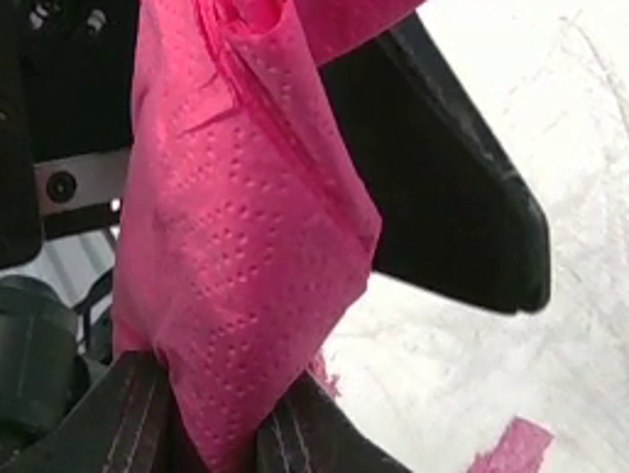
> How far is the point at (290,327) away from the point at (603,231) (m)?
0.34 m or so.
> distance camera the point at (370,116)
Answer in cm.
14 cm.
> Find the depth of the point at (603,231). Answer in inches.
Depth: 17 in.
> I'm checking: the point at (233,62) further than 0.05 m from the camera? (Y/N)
Y
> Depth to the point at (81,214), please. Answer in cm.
Around 18 cm.
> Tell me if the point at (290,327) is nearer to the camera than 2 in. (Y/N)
N
